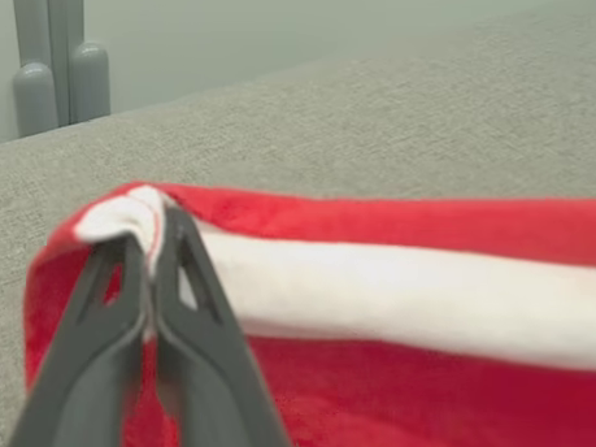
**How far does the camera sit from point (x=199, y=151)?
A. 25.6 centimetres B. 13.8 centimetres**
A. 25.6 centimetres

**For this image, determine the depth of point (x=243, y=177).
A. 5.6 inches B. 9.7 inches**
B. 9.7 inches

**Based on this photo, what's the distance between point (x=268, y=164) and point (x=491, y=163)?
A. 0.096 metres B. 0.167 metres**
A. 0.096 metres

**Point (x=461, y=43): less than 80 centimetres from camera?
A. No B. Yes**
B. Yes

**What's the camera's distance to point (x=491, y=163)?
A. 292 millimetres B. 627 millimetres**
A. 292 millimetres

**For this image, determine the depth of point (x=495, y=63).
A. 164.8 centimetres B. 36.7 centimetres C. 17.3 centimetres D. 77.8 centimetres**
B. 36.7 centimetres

